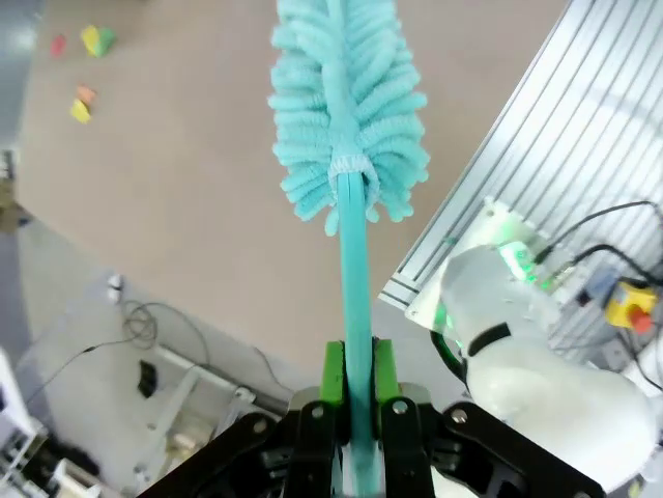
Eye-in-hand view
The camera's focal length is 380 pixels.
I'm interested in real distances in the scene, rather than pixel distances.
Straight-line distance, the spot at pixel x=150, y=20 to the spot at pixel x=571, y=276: 28 in.
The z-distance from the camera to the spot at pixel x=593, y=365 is 24 in.
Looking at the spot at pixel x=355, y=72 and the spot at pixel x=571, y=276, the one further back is the spot at pixel x=571, y=276.
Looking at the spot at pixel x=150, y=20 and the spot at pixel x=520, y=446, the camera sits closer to the spot at pixel x=520, y=446.
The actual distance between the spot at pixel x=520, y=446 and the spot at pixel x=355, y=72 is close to 5 in.
